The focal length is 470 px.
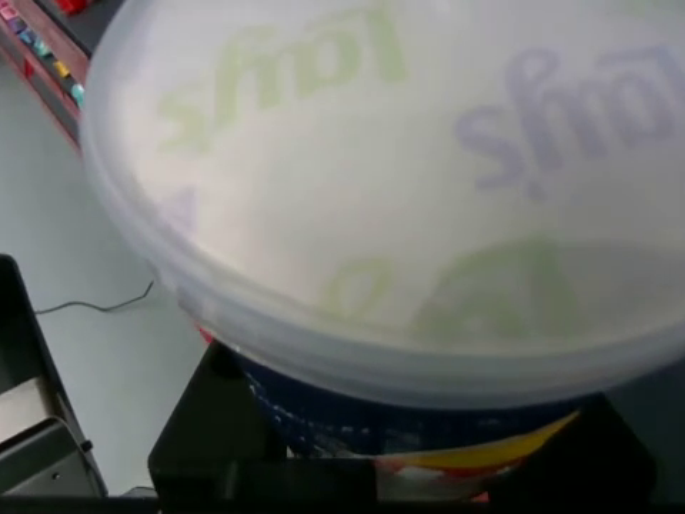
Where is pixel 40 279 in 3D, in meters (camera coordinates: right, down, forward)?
(-0.968, 0.072, 1.481)

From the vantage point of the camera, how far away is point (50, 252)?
1537 mm

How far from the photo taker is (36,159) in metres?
1.791

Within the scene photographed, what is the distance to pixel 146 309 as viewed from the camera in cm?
139.2

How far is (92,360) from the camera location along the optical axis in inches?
51.95

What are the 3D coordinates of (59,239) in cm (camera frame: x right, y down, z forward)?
(-95.8, -6.0, 156.4)

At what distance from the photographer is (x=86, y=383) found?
1.283 m

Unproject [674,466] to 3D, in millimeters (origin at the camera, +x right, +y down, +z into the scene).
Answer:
(161, 102, 229)

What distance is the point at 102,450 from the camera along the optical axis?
117.5 cm

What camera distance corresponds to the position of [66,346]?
135.1 cm

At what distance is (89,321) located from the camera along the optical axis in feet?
4.547

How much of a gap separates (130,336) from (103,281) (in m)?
0.228

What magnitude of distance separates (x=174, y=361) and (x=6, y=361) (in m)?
0.839

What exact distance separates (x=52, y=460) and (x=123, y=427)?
0.847 m

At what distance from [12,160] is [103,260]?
71.5 centimetres

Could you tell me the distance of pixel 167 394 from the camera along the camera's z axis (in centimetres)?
124.3
